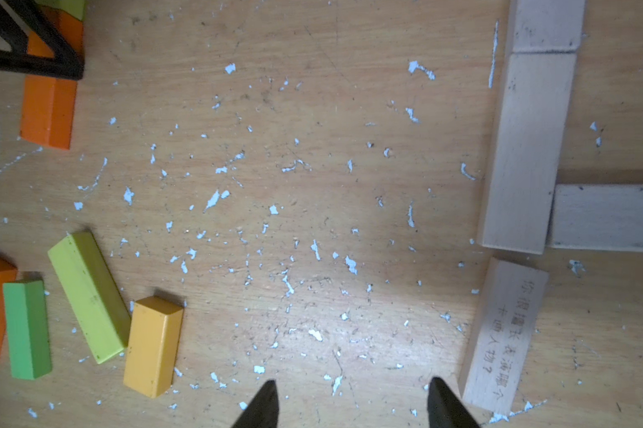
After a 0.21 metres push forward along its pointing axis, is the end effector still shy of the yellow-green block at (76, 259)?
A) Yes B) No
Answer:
B) No
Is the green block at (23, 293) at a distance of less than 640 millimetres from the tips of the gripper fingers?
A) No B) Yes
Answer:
B) Yes
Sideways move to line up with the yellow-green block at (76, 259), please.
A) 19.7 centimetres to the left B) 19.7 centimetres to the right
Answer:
A) 19.7 centimetres to the left
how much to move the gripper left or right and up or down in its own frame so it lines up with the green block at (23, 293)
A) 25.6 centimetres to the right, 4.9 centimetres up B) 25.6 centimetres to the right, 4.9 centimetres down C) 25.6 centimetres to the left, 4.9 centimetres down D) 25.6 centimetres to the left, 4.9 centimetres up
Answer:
C) 25.6 centimetres to the left, 4.9 centimetres down
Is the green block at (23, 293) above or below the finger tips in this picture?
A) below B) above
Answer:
B) above
